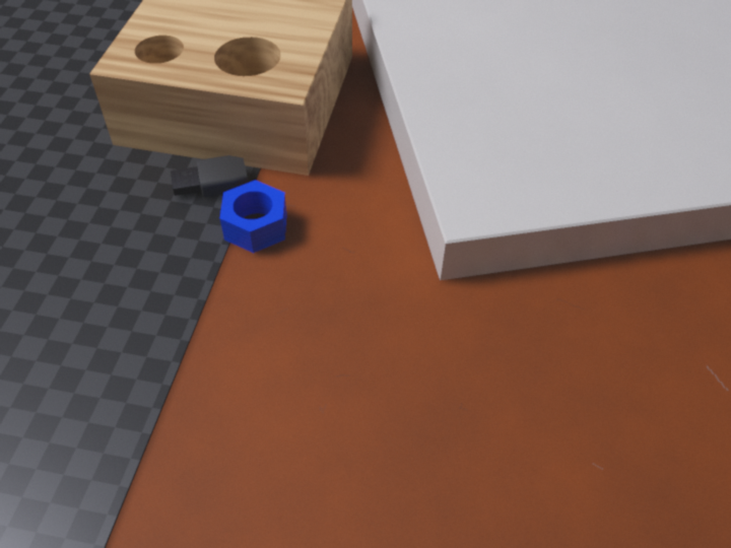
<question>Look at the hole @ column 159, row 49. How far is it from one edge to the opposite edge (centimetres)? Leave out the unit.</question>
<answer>2.2</answer>
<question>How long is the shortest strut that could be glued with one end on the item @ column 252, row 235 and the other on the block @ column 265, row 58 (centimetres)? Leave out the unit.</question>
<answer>2.1</answer>
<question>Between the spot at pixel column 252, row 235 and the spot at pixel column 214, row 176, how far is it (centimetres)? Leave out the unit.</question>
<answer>4.1</answer>
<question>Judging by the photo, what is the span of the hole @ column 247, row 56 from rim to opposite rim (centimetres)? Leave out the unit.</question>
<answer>2.9</answer>
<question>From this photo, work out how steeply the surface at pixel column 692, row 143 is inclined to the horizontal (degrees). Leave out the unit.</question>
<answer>0</answer>
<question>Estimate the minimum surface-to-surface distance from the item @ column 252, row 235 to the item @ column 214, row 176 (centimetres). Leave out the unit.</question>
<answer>0.9</answer>
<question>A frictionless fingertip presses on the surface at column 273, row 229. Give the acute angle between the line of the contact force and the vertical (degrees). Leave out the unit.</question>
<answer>90</answer>
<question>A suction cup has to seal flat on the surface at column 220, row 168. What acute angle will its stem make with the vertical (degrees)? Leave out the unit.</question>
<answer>0</answer>
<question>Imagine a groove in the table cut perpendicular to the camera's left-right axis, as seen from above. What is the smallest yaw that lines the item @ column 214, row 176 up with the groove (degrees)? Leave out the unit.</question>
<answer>75</answer>
